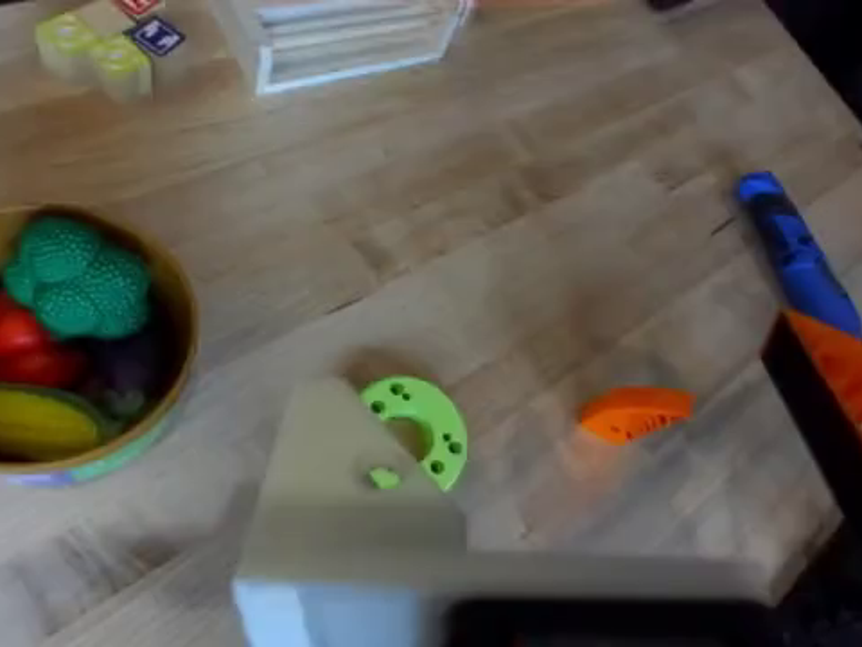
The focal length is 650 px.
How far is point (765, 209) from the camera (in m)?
0.733
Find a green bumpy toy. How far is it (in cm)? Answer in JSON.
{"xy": [72, 275], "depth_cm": 33.9}
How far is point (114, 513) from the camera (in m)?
0.391
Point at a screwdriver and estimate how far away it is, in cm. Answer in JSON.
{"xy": [798, 256], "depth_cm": 68.9}
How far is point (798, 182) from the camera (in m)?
0.826
